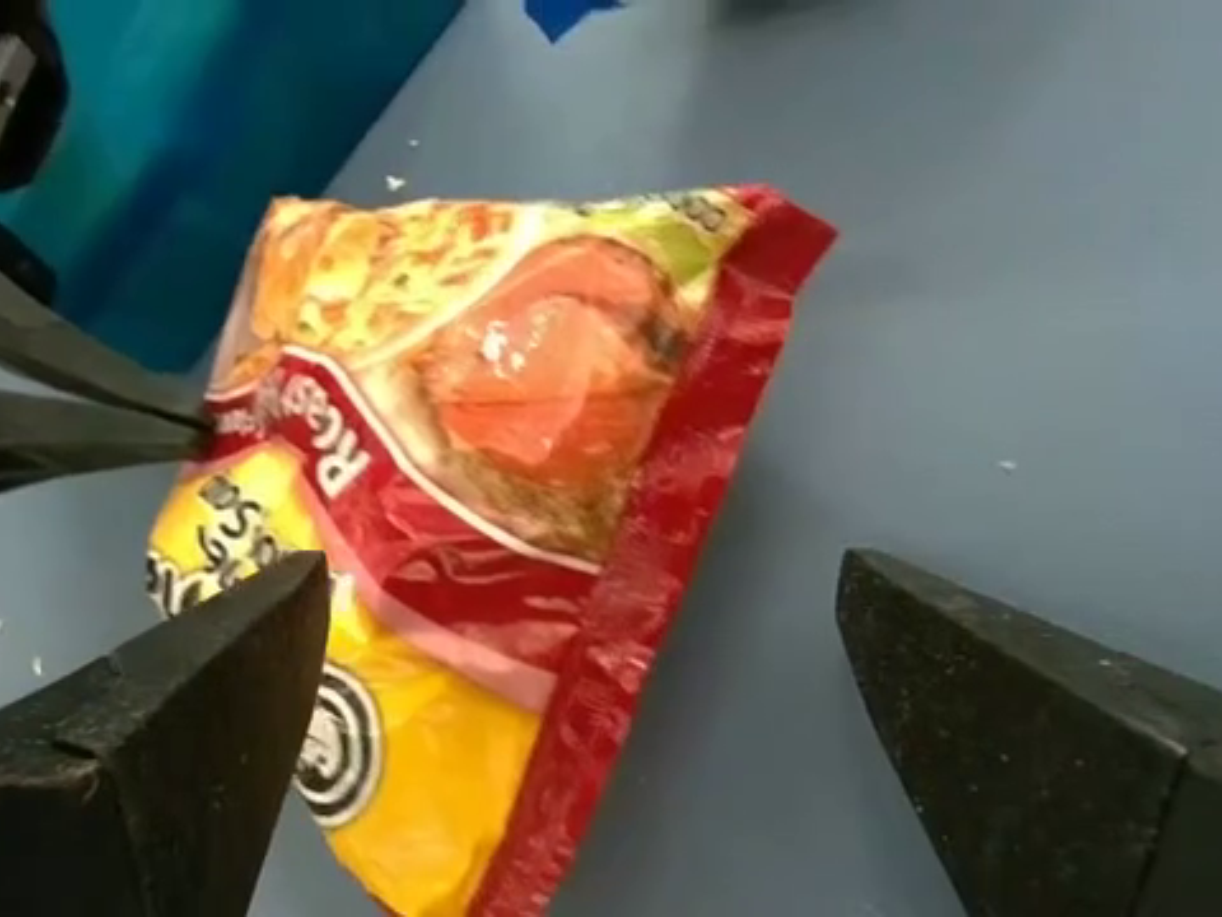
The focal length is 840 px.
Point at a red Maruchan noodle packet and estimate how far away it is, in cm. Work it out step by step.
Position in the image: (492, 370)
Endpoints: (308, 804), (558, 205)
Size in pixels = sqrt((558 - 308)^2 + (804 - 205)^2) = 649 px
Physical size ≈ 9.7 cm
Depth = focal length * physical size / size in pixels = 840 * 9.7 / 649 = 12.6 cm
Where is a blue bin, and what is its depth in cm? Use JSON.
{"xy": [232, 90], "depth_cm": 21.5}
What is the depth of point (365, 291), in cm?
14.5
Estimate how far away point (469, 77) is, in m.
0.239
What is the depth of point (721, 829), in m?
0.126
